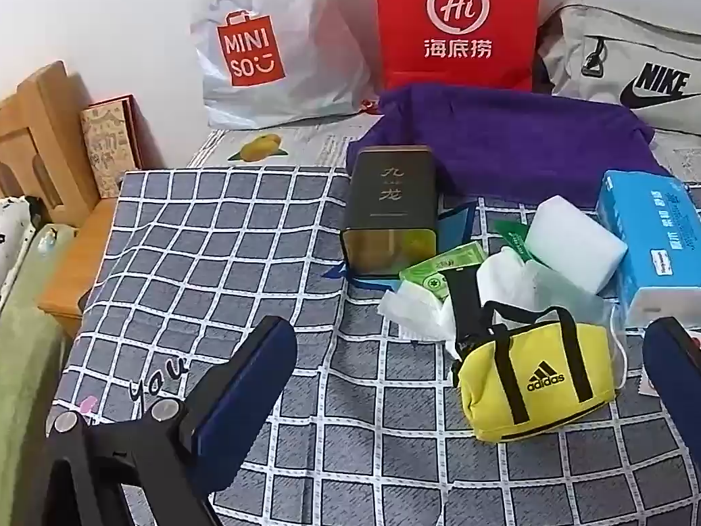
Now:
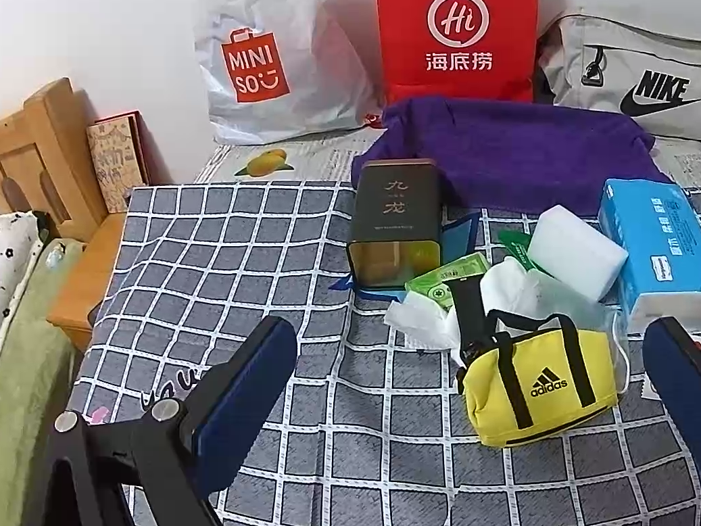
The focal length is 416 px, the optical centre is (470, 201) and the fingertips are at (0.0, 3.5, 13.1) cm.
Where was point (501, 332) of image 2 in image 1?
[498, 325]
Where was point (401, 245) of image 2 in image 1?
[397, 233]
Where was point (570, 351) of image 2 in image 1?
[568, 345]
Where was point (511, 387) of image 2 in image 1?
[507, 381]
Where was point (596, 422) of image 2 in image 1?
[593, 417]
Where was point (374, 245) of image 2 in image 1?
[369, 232]
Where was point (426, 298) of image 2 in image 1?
[421, 288]
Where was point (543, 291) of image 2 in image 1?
[540, 283]
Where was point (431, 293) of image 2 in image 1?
[426, 283]
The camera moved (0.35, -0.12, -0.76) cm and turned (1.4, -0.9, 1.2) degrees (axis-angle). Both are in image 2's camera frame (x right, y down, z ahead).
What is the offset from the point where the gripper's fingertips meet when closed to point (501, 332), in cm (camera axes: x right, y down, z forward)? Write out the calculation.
Same point in image 1: (498, 325)
Lens distortion: small
Without the rotation = (498, 325) rotated by (-1.4, 0.9, -1.2) degrees = (508, 336)
Shift in x = 508 − 501 = 7 px, too small to triangulate
Depth ≈ 28.6 cm
Right of the camera ≈ 2.2 cm
Down from the camera ≈ 9.4 cm
From the fingertips = (right, down, depth) − fingertips = (2.2, 9.4, 28.6) − (0.0, 3.5, 13.1) = (2.2, 5.9, 15.5) cm
Between the fingers? no
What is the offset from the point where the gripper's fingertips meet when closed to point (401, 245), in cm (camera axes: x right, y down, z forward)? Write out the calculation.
Same point in image 1: (397, 233)
Lens distortion: small
Without the rotation = (397, 233) rotated by (-1.4, 0.9, -1.2) degrees = (404, 245)
Shift in x = 404 − 401 = 3 px, too small to triangulate
Depth ≈ 33.5 cm
Right of the camera = (x − centre x) × depth / focal length = (401 − 470) × 33.5 / 416 = -5.6 cm
Down from the camera = (y − centre y) × depth / focal length = (245 − 201) × 33.5 / 416 = 3.5 cm
From the fingertips = (right, down, depth) − fingertips = (-5.6, 3.5, 33.5) − (0.0, 3.5, 13.1) = (-5.6, 0.0, 20.4) cm
Between the fingers? no
